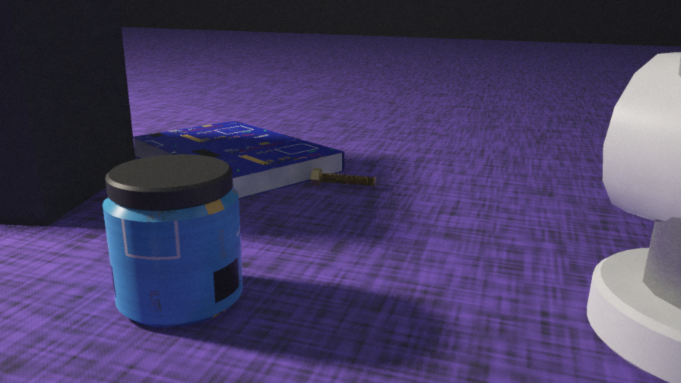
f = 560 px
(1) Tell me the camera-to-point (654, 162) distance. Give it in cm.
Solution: It's 32.1 centimetres away.
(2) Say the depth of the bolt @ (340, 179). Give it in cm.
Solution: Close to 64.6 centimetres.
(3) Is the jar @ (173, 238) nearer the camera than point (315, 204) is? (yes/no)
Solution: Yes.
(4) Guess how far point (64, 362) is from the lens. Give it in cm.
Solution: Roughly 33.5 centimetres.
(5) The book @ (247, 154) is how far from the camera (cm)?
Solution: 68.2 centimetres.
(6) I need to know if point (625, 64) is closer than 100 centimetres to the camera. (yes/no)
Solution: No.
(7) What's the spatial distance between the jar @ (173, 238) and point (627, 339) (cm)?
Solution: They're about 28.0 centimetres apart.
